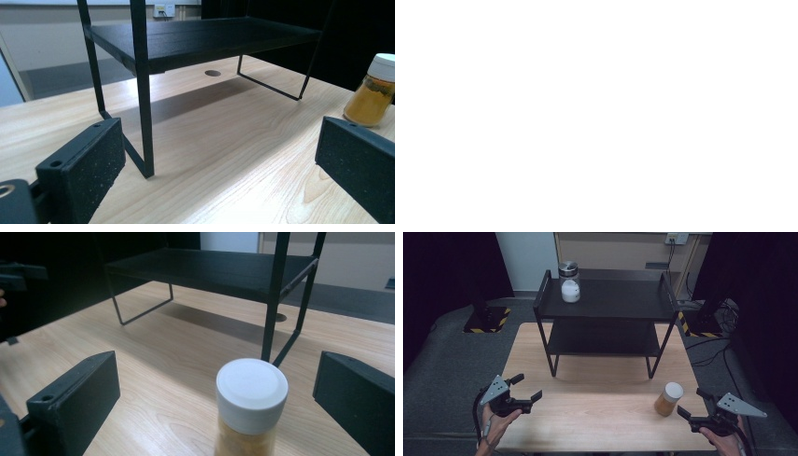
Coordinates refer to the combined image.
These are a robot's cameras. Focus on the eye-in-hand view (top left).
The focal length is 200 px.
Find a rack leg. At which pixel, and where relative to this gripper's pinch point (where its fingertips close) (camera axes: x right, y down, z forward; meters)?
(144,116), offset (-0.074, -0.003, 0.134)

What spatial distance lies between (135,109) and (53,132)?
6.39 inches

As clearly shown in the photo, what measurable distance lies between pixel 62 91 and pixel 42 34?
43.3 cm

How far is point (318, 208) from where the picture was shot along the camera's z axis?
0.278 m

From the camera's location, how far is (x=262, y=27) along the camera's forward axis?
0.445 m

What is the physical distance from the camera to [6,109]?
43.3cm

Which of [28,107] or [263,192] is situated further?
[28,107]

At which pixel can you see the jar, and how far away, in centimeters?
(375, 94), 45.5 centimeters

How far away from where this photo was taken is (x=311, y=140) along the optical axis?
0.414 m

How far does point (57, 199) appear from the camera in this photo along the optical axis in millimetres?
61

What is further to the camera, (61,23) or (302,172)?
(61,23)

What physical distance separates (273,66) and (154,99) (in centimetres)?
56.3

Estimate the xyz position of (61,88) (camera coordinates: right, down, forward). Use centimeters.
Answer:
(-103.6, -18.2, 152.2)

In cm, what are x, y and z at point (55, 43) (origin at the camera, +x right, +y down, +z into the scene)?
(-94.8, -45.8, 133.7)

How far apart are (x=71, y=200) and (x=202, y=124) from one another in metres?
0.377

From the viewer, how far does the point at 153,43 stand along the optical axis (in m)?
0.276

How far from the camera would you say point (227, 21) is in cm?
49.2

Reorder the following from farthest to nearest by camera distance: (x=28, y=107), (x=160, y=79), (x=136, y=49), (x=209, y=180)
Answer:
(x=160, y=79), (x=28, y=107), (x=209, y=180), (x=136, y=49)

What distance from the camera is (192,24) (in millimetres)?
416
